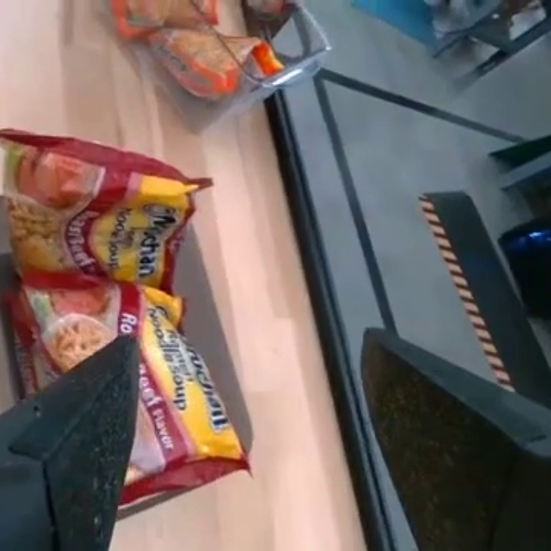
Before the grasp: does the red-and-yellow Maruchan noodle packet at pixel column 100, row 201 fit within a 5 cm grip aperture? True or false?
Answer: False.
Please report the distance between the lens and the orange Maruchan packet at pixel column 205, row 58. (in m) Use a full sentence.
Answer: The z-distance from the camera to the orange Maruchan packet at pixel column 205, row 58 is 0.47 m.
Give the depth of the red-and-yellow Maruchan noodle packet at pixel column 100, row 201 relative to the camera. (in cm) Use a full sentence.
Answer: From where the picture was taken, the red-and-yellow Maruchan noodle packet at pixel column 100, row 201 is about 28 cm away.
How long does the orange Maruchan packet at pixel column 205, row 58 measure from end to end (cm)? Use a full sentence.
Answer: End to end, the orange Maruchan packet at pixel column 205, row 58 spans about 12 cm.
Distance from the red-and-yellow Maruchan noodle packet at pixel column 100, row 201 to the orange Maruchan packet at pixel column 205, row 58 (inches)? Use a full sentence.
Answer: The distance from the orange Maruchan packet at pixel column 205, row 58 to the red-and-yellow Maruchan noodle packet at pixel column 100, row 201 is 10 in.
